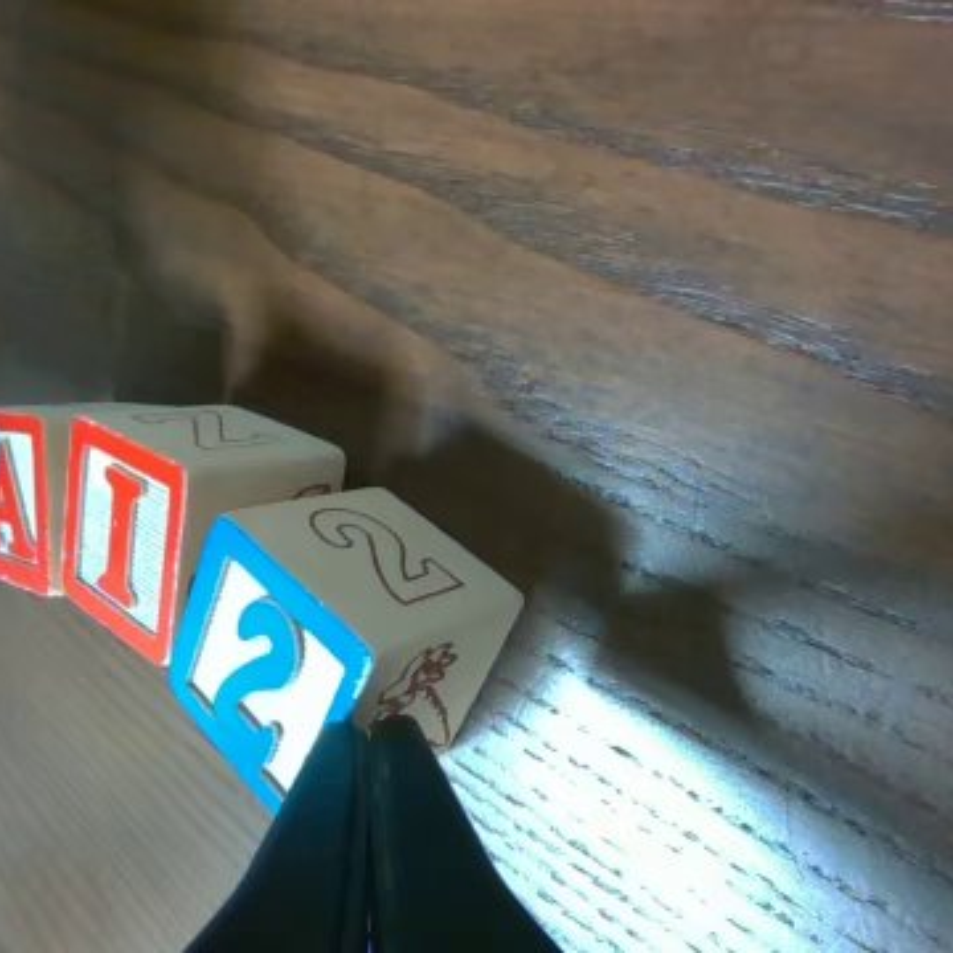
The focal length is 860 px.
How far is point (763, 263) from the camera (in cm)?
8.8
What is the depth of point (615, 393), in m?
0.101
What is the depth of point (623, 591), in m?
0.102
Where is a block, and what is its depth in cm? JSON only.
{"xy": [350, 618], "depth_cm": 9.3}
